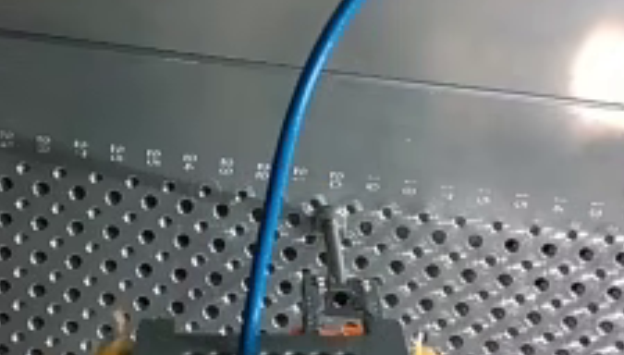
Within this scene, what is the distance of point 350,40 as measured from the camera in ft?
1.439

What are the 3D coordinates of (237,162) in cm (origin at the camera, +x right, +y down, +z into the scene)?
(-4.0, -0.8, 45.0)

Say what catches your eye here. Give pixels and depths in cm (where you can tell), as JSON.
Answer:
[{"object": "clip post", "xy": [336, 273], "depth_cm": 37.0}, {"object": "blue cable", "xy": [278, 176]}]

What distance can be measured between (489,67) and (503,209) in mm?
76

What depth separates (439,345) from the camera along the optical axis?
47.3cm

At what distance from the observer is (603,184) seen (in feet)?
1.500

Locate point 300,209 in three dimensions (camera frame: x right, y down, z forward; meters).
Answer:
(-0.006, 0.017, 0.456)

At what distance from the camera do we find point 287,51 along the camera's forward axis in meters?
0.439

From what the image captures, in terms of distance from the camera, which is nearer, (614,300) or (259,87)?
(259,87)

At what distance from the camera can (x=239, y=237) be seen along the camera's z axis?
459mm

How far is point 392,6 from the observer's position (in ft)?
1.430

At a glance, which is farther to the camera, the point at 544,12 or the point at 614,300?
the point at 614,300

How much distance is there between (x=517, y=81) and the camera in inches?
17.52

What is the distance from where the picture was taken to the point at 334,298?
34.0cm

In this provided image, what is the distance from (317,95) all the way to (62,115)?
0.136 metres

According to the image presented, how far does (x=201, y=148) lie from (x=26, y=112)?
0.095 m

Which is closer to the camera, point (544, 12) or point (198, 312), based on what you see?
point (544, 12)

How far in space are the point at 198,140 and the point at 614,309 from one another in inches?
9.76
